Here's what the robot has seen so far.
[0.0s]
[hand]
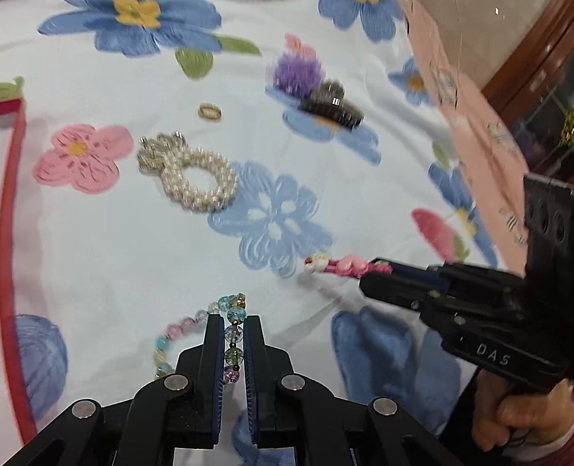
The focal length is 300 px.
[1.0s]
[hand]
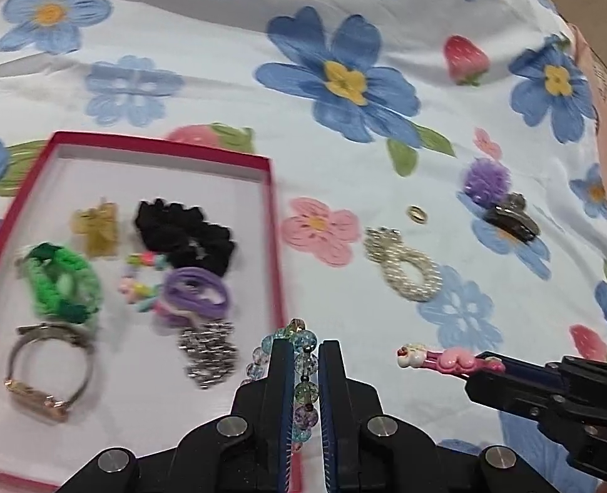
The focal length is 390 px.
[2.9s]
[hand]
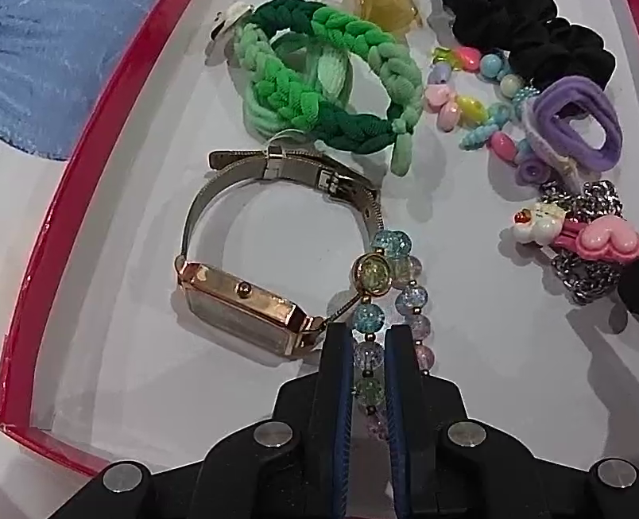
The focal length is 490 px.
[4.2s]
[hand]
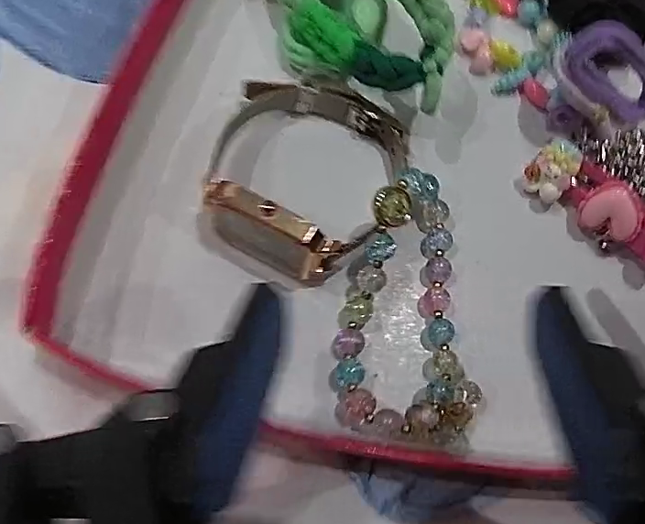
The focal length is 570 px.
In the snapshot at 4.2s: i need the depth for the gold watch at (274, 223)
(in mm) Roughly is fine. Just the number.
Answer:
145
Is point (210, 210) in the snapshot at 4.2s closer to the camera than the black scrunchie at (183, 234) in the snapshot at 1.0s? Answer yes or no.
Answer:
yes
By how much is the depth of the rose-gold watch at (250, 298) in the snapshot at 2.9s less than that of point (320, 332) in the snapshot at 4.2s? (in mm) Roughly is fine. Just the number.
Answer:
37
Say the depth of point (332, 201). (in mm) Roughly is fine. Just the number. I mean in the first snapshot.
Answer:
293
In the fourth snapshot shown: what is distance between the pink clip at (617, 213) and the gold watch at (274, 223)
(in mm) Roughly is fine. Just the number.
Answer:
107
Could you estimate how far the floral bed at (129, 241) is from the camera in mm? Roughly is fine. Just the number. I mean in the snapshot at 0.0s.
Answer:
174
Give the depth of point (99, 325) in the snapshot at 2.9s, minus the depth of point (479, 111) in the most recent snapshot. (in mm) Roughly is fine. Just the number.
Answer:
-56
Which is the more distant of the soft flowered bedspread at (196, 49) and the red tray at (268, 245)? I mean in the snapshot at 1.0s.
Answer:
soft flowered bedspread
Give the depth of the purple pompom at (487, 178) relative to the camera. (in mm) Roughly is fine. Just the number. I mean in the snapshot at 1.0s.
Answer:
513
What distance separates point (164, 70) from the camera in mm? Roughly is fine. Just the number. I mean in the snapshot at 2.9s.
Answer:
157
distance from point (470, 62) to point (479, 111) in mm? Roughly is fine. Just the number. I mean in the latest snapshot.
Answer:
22
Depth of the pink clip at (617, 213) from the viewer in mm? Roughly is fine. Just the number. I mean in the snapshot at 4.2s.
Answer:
162
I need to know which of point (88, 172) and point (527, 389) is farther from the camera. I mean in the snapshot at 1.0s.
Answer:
point (88, 172)
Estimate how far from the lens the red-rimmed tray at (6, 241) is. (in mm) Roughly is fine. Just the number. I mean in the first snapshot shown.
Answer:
118
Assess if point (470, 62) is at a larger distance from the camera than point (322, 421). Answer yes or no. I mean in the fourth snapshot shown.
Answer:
yes
